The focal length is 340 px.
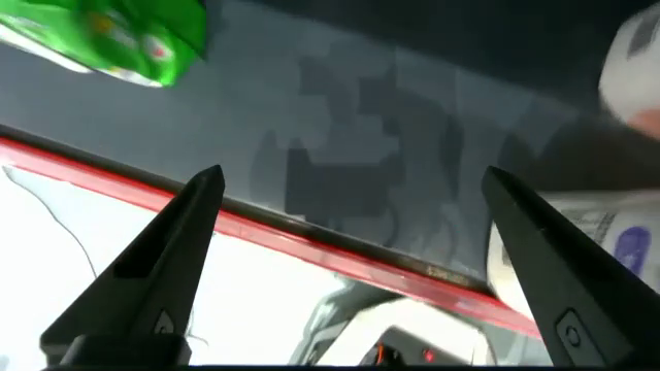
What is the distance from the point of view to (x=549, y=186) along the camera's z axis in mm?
223

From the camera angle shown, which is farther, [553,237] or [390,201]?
[390,201]

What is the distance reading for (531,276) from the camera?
3.89 inches

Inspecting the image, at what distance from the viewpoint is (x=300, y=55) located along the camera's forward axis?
0.224 meters

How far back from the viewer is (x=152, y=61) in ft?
0.653

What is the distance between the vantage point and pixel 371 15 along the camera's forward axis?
0.746 feet

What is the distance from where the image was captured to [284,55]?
0.224 m

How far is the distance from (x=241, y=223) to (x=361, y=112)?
0.345 ft

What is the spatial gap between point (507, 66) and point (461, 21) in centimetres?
4.4

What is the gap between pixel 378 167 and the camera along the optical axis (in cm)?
22.0

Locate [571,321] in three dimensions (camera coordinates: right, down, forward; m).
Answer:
(0.057, 0.031, 0.081)

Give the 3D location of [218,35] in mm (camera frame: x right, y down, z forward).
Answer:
(-76, -104, 224)

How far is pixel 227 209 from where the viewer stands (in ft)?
0.713

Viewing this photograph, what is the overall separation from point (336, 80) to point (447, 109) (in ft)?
0.248

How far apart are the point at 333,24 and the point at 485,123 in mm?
121

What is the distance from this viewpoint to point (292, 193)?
0.217 meters

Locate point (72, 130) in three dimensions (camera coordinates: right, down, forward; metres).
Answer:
(-0.168, -0.040, 0.217)

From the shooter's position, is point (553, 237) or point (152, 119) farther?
point (152, 119)

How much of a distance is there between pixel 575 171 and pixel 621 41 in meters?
0.085

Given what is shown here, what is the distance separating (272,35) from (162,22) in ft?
0.222

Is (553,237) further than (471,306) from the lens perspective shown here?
No
